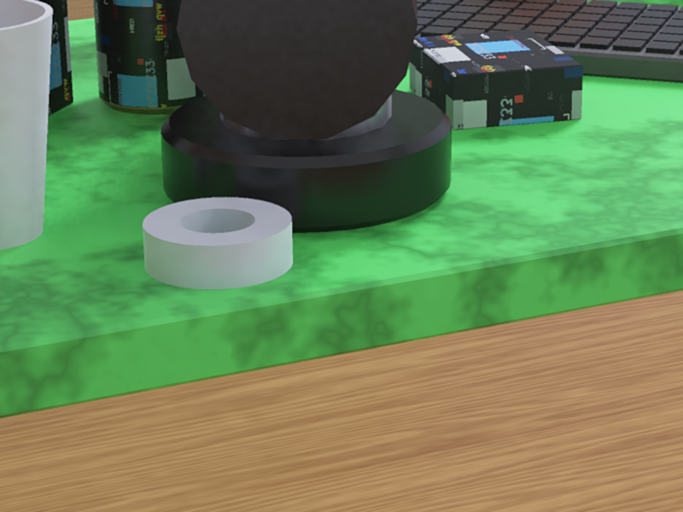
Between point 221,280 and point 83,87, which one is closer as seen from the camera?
point 221,280

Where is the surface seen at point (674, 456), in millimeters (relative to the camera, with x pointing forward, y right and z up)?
(2583, 441, -266)

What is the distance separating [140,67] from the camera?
1035 mm

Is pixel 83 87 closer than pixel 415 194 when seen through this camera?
No

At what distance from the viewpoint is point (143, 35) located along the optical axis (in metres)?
1.028

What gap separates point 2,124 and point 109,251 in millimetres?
71

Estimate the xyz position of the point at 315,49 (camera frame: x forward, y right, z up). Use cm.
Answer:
(84.3, -1.1, 8.9)

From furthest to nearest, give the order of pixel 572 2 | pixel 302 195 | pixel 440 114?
pixel 572 2 > pixel 440 114 > pixel 302 195

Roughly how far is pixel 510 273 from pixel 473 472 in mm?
1745

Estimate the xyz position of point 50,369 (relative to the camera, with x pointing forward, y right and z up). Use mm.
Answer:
(755, -112, -44)

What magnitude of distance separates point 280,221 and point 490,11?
412 millimetres

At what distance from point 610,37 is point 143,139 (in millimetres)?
291

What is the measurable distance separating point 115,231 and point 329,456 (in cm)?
175.7

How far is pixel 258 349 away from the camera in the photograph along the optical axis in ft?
2.594

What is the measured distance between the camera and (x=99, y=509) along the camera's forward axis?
2.466m

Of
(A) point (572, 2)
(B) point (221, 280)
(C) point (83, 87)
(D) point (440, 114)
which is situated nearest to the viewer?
(B) point (221, 280)

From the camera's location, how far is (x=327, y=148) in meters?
0.862

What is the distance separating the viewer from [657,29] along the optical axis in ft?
3.754

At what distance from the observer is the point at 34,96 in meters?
0.833

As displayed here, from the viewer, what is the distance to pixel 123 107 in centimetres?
104.7

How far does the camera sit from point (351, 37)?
2.757 feet

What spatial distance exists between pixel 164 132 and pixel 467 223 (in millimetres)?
147
